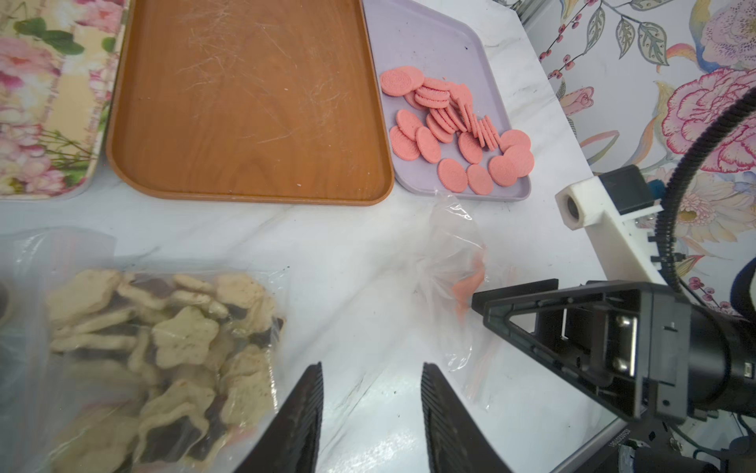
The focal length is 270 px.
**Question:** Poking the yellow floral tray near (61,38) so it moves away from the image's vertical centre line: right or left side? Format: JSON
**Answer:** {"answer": "right"}

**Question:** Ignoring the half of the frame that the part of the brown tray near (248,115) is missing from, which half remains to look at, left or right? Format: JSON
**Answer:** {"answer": "left"}

